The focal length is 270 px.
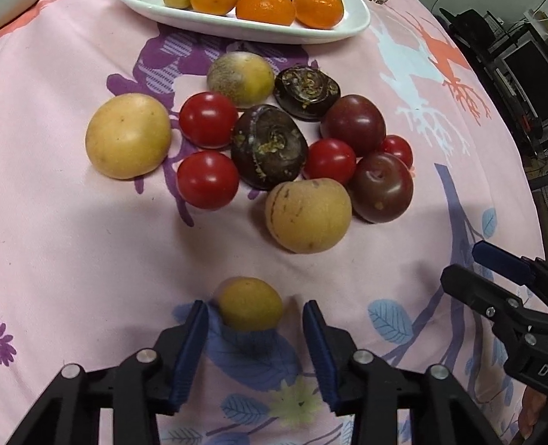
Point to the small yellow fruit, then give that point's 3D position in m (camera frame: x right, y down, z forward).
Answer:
(249, 303), at (-0.010, 0.034, 0.107)

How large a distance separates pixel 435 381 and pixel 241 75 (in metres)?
0.162

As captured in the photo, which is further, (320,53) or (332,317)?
(320,53)

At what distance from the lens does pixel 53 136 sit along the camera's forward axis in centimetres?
11.4

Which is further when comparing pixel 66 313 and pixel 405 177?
pixel 405 177

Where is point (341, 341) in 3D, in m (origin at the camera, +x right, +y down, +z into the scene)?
(0.024, 0.041, 0.085)

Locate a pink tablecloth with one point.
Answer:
(18, 224)

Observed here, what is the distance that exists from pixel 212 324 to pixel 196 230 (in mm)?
47

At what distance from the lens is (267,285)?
0.381 ft

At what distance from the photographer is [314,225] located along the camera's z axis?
0.108m

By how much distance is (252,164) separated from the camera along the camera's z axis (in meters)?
0.120

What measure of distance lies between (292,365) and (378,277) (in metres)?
0.074

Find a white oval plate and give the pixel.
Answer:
(354, 13)

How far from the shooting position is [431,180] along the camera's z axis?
0.191 m

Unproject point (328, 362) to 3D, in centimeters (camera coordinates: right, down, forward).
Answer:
(1.8, 4.4, 7.4)

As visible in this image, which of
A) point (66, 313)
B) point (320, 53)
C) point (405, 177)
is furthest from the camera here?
point (320, 53)

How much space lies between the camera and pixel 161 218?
0.124 m

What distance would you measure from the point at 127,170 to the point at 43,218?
59mm

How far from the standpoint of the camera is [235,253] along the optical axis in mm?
131

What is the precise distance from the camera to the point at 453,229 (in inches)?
7.36
